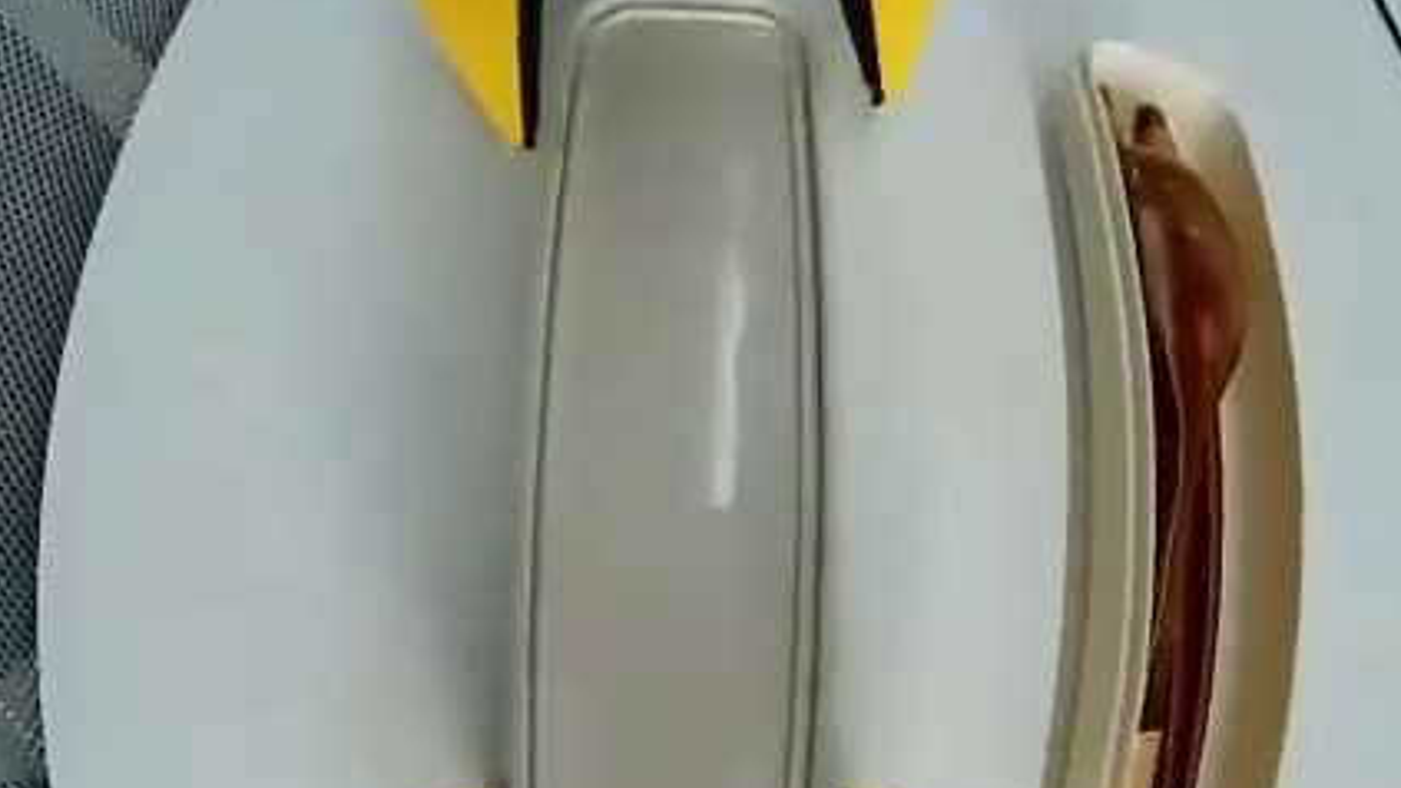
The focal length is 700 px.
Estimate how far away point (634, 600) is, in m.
0.12
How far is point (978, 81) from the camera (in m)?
0.14
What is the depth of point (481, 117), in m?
0.14
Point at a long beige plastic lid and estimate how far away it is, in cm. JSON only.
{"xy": [670, 538], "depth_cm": 12.5}
